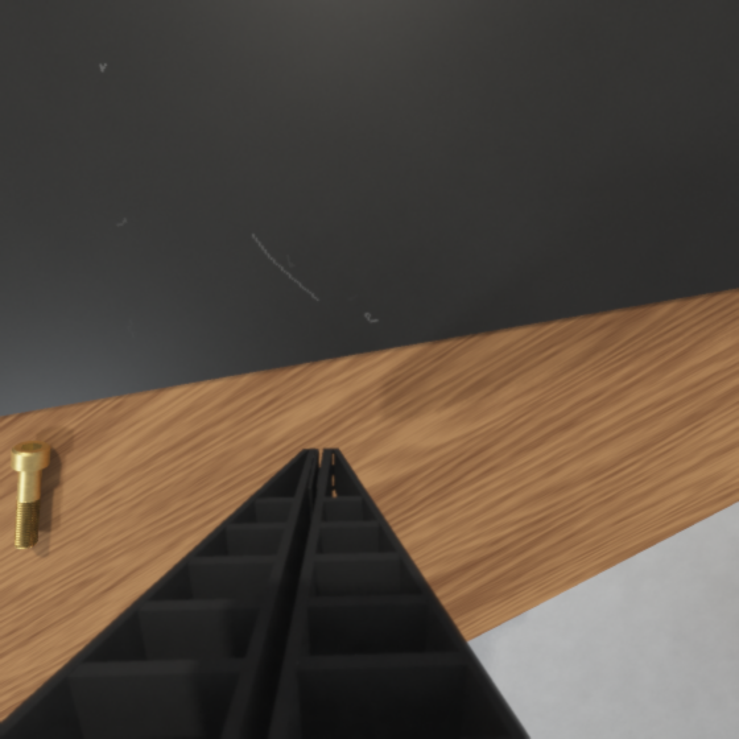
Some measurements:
Which is further off, the spot at 704,496 or the spot at 669,140? the spot at 704,496
The spot at 713,573: how much farther than the bolt at 28,488? A rough figure will do. 1033 millimetres
Straight-line distance, the bolt at 28,488 to the spot at 669,140? A rough figure will do. 210 millimetres
Estimate the distance between the camera and the spot at 628,362. A rough figure will do. 129 millimetres
distance from the spot at 628,362 to the spot at 713,573? A rough figure will do. 1465 millimetres
Camera distance of the spot at 281,433? A rough figure will do. 132 millimetres
